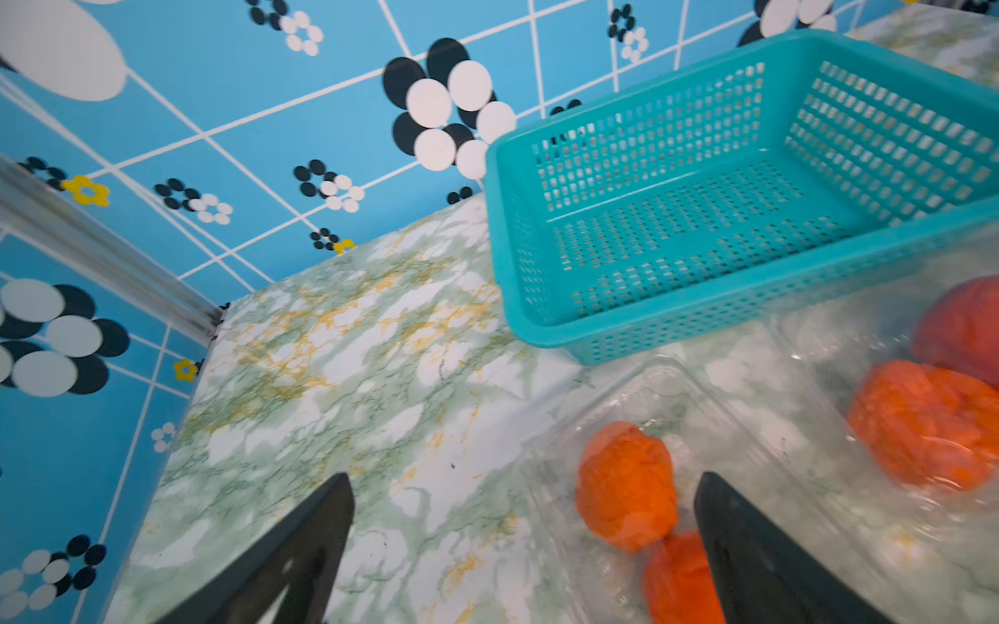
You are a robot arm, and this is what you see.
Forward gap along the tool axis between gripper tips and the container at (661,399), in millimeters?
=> 152 mm.
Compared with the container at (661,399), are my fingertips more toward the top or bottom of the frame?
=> Bottom.
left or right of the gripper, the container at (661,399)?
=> Right.
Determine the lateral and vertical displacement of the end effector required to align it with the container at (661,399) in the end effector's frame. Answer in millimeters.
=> 116 mm right, then 111 mm down.
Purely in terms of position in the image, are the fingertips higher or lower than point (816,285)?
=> Lower.
